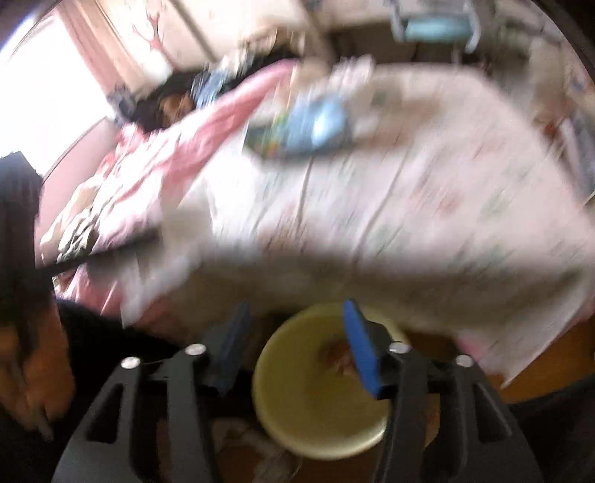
Q1. Range to pixel (335, 277)?
A1. approx. 16 centimetres

Q2. If I'm looking through this camera, how far away is pixel (377, 149)?
A2. approx. 20 centimetres

Q3. What distance is pixel (211, 191) from the camera at?
A3. approx. 28 centimetres

Q4. What's the depth of pixel (401, 87) in this frame?
A4. approx. 28 centimetres

Q5. How far is pixel (216, 188) from where the picture was taken?
A5. approx. 28 centimetres

Q6. Depth estimate for pixel (401, 90), please.
A6. approx. 28 centimetres

